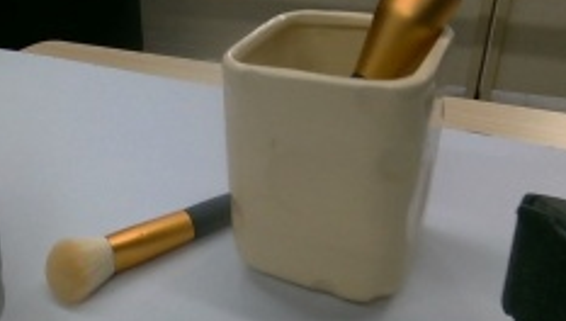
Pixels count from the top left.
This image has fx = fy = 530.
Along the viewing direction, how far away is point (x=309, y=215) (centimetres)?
Roughly 22.1 cm.

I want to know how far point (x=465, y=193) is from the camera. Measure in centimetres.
About 32.2 cm.

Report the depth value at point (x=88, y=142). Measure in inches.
About 15.0 in from the camera.

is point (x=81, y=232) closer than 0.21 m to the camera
No

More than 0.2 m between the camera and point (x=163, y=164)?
Yes

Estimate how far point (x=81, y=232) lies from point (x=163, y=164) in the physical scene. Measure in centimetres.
The distance is about 8.3 cm.

